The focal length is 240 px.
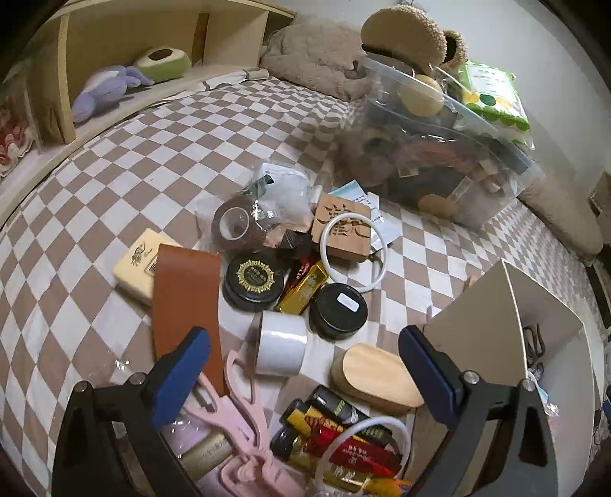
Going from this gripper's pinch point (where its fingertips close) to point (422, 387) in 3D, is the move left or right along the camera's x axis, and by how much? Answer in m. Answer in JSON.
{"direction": "right", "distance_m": 0.052}

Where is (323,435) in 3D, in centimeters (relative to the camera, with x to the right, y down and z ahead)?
(1.4, 11.5, 12.5)

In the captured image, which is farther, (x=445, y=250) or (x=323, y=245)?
(x=445, y=250)

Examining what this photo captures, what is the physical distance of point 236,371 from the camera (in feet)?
0.51

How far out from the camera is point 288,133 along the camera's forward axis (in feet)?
1.28

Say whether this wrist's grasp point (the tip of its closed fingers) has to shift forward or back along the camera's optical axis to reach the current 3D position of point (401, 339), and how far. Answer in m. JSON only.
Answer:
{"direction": "back", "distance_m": 0.023}

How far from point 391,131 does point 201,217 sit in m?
0.27

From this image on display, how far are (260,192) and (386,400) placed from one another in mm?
221

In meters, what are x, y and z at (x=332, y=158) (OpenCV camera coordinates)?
(0.049, -0.177, 0.369)

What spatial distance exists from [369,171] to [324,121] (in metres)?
0.23

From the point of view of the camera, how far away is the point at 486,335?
0.414 feet

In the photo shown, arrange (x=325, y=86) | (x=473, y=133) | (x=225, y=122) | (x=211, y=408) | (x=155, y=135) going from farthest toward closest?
(x=325, y=86) → (x=225, y=122) → (x=155, y=135) → (x=473, y=133) → (x=211, y=408)

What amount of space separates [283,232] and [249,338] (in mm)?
99

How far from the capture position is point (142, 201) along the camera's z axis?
21.1 cm

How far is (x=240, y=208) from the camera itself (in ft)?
0.64

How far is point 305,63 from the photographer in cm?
57.2

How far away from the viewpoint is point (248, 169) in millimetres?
297

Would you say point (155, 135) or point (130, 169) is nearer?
point (130, 169)

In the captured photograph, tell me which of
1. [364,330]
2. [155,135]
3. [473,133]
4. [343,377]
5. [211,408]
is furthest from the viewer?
[155,135]

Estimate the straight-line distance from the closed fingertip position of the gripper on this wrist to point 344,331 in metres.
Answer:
0.07

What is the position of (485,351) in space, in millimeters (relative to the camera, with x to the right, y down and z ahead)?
(129, 63, 120)

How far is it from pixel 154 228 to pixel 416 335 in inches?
9.30

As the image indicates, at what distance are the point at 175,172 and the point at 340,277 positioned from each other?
0.24m

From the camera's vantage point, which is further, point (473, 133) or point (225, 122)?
point (225, 122)

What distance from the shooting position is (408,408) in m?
0.15

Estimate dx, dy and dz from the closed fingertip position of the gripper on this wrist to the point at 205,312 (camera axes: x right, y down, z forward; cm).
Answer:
(-6.3, -0.3, 1.0)

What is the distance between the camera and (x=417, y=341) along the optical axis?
93mm
